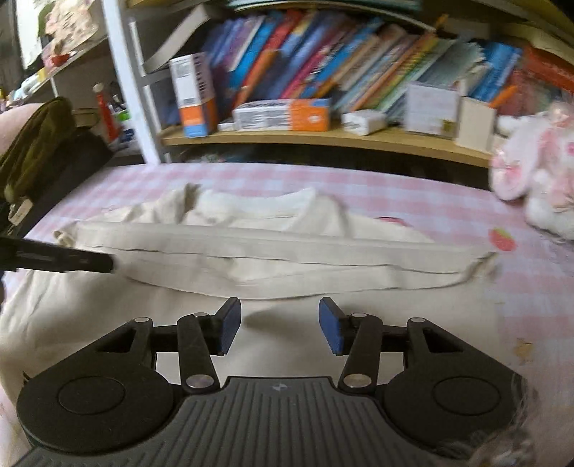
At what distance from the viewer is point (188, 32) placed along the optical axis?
1.054 ft

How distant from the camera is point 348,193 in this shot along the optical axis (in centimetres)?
30.6

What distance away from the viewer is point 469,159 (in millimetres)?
294

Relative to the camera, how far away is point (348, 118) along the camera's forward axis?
0.350m

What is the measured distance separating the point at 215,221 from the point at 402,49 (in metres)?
0.361

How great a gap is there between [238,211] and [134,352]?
242 millimetres

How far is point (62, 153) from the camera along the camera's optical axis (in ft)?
1.403

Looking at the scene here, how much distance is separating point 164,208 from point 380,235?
9.57 inches

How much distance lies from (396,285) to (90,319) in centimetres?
26.6

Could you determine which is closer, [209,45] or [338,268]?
[338,268]

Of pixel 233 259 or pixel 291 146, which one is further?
pixel 291 146

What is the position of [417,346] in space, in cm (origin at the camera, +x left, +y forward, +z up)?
(-4.1, 6.7, -3.2)

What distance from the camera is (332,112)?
0.386 metres

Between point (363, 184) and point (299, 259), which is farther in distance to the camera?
point (363, 184)

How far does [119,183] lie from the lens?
418mm

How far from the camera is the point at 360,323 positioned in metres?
0.091

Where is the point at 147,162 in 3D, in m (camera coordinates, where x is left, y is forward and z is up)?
(0.252, 0.463, 0.147)

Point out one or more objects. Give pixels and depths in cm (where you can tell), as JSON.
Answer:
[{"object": "wooden bookshelf", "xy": [323, 140], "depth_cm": 35.9}, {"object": "white shelf post", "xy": [129, 83], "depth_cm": 35.2}, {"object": "dark olive bag", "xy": [32, 155]}]
